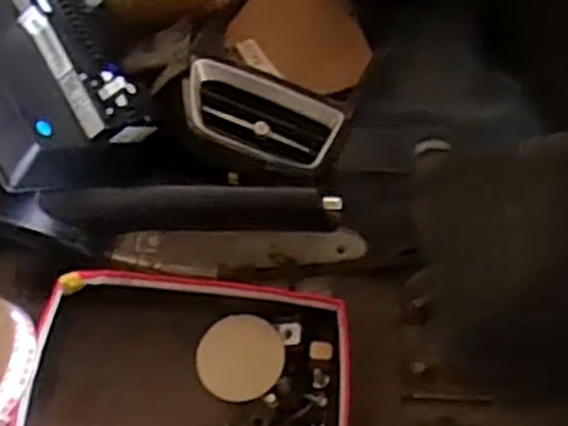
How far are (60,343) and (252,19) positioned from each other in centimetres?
40.5

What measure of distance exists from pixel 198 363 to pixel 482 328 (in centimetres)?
20.5

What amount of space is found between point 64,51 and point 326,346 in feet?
0.94

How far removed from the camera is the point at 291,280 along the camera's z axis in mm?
634

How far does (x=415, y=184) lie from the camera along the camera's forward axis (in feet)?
1.89

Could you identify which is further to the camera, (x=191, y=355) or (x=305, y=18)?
(x=305, y=18)

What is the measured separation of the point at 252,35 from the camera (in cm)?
82.3

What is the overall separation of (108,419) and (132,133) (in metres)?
0.21

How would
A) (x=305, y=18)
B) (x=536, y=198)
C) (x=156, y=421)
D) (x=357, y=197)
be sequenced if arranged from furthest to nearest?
(x=305, y=18) → (x=357, y=197) → (x=156, y=421) → (x=536, y=198)

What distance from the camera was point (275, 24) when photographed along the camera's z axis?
83.0cm

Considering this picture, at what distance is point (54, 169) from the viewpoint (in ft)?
1.83

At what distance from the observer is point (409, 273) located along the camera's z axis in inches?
24.43

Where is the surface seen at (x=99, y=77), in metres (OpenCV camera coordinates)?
(-0.134, -0.099, 0.583)

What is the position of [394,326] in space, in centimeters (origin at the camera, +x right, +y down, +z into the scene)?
(8.4, 8.7, 60.6)

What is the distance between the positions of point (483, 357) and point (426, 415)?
6.6cm

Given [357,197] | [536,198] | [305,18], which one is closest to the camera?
[536,198]

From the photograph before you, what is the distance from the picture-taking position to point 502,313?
509 millimetres

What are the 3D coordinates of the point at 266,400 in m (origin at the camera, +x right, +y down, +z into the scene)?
(-0.012, 0.132, 0.562)

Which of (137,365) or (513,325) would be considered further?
(137,365)

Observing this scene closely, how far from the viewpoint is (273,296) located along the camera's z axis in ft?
1.93

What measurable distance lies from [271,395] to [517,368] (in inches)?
6.80

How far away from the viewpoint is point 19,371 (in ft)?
1.67
